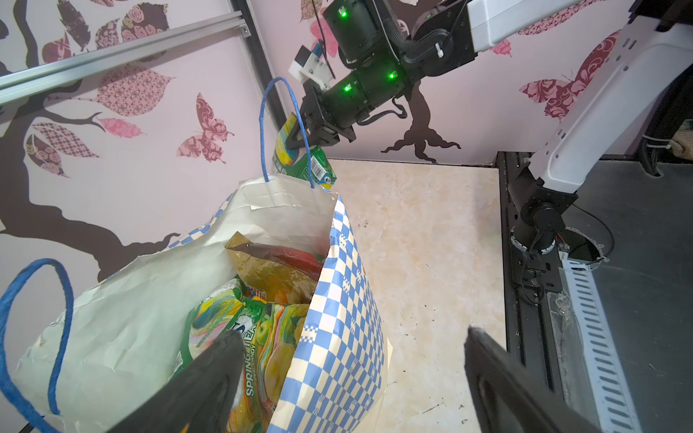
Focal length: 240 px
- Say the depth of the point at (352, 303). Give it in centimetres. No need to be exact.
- That's 23 centimetres.
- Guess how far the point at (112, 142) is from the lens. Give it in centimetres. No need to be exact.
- It's about 51 centimetres away.
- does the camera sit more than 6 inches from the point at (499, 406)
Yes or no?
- no
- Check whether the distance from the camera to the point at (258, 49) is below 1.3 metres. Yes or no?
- yes
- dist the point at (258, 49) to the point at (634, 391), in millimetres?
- Approximately 1049 millimetres.
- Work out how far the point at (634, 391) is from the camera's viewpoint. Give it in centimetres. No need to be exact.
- About 30 centimetres.
